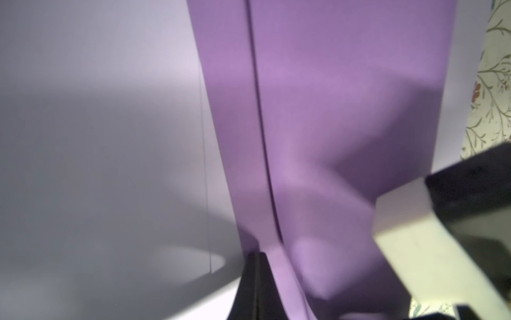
Tell me which way, left or right, the TCP should go for the pale lilac sheet located at (83,138).
left
Robot, how far up or down in your own frame do you need to shift to line up with the pale lilac sheet located at (83,138)? (Unit: centimetres)
up: 6.6 cm
